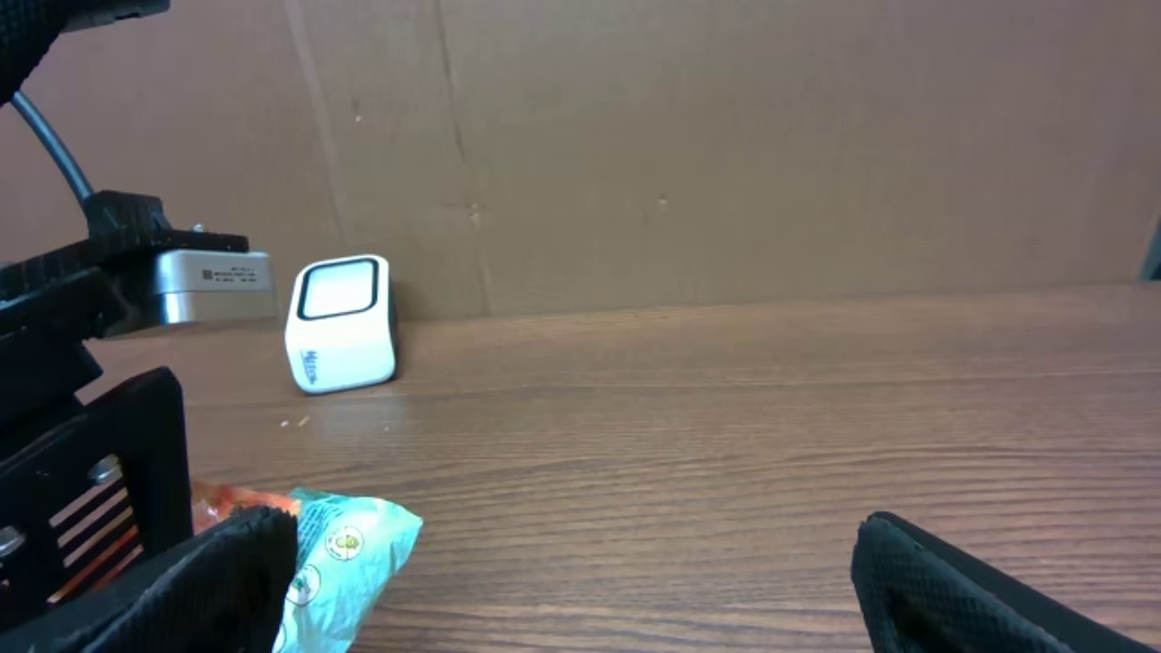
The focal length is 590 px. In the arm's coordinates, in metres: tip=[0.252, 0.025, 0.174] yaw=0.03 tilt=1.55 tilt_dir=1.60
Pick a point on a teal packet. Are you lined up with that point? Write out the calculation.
Teal packet: at (356, 528)
Where the gripper would land, going straight down: below the picture
Error right in the picture ≈ -0.087 m
Error up in the picture ≈ 0.085 m
Picture right, in the arm's axes = (cos(yaw), sin(yaw)) = (cos(0.03), sin(0.03)) = (1.000, 0.030)
Picture up, in the arm's axes = (-sin(yaw), cos(yaw)) = (-0.030, 1.000)
Move = error right × picture right + error up × picture up = -0.087 × (1.000, 0.030) + 0.085 × (-0.030, 1.000) = (-0.090, 0.082) m
Target = tip + move = (0.252, 0.025) + (-0.090, 0.082) = (0.162, 0.107) m
Length of the move = √((-0.090)² + 0.082²) = 0.122 m
Lined up (within 0.02 m)? 0.122 ≥ 0.02, so no
